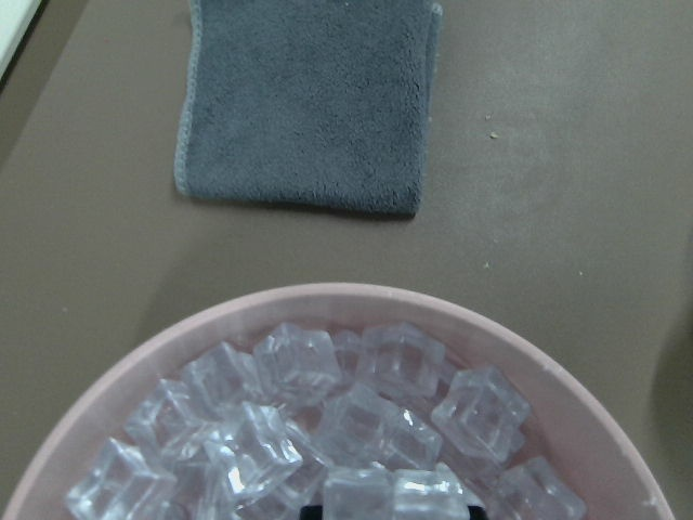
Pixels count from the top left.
In this image, the depth of the point at (633, 287) is roughly 25 cm.
Looking at the point at (531, 328) and the point at (607, 433), what sits nearer the lens is the point at (607, 433).
The point at (607, 433) and the point at (636, 111) are 19 cm apart.
The point at (416, 176) lies at roughly 24 cm from the camera.
